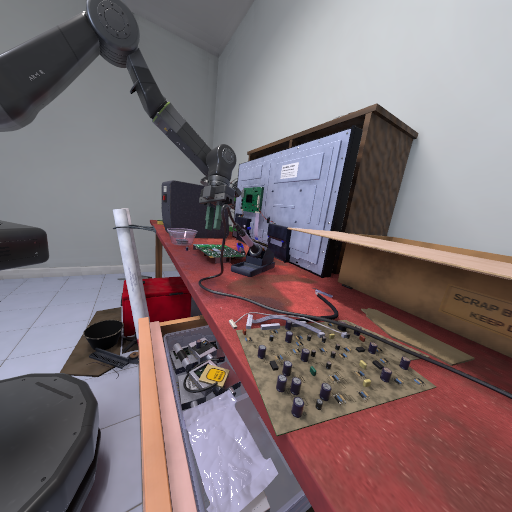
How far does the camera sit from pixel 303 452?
16.0 cm

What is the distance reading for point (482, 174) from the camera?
1.906 feet

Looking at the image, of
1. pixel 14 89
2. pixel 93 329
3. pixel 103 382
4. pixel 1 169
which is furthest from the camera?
pixel 1 169

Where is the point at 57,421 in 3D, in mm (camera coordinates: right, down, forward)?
(-593, 495, 592)

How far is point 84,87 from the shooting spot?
1844mm

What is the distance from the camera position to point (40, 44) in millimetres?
404

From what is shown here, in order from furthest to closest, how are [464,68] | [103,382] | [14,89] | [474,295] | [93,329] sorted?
[93,329] → [103,382] → [464,68] → [14,89] → [474,295]

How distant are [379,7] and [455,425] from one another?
137.6cm

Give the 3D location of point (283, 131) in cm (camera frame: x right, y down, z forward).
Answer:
(18.7, -84.5, 134.4)

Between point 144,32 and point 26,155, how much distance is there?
5.332ft

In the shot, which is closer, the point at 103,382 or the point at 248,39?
the point at 103,382

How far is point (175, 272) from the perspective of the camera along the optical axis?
2.625 m

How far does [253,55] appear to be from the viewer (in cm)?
165.9

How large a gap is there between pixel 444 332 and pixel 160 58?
121.49 inches

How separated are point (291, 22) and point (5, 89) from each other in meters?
1.618

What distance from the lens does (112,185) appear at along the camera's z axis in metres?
2.129

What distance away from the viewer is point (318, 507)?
142 millimetres

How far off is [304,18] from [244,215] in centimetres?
122.7

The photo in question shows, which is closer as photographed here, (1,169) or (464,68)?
(464,68)

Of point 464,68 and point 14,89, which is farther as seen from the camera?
point 464,68

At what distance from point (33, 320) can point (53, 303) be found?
9.90 inches

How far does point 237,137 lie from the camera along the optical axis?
6.350 ft

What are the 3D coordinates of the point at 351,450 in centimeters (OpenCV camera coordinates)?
(8.0, 16.2, 16.5)
